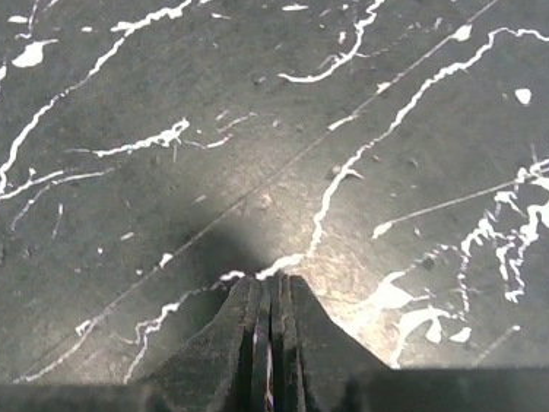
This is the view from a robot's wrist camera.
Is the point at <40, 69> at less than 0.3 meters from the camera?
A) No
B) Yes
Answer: B) Yes
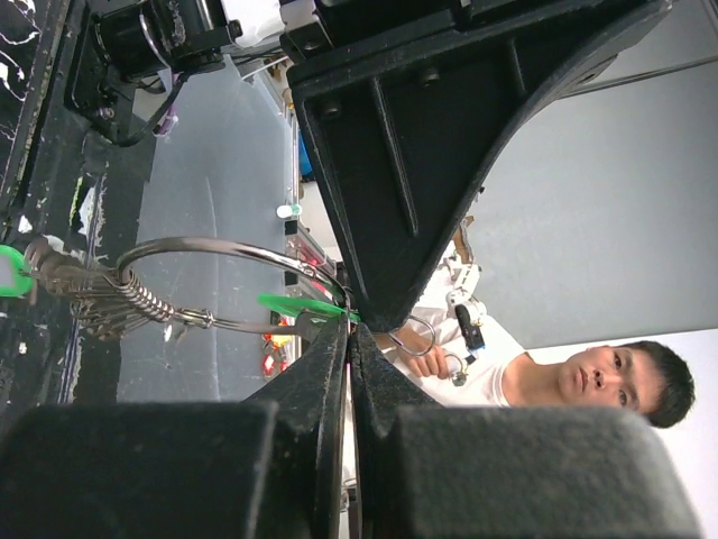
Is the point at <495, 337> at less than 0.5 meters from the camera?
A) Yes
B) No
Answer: B) No
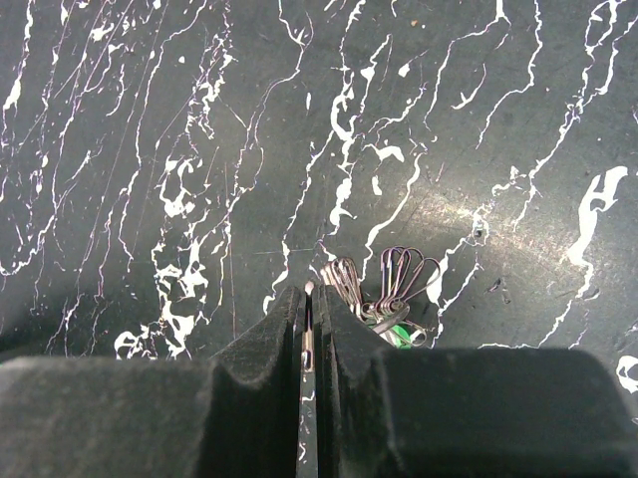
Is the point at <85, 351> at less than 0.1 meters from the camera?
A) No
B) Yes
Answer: A) No
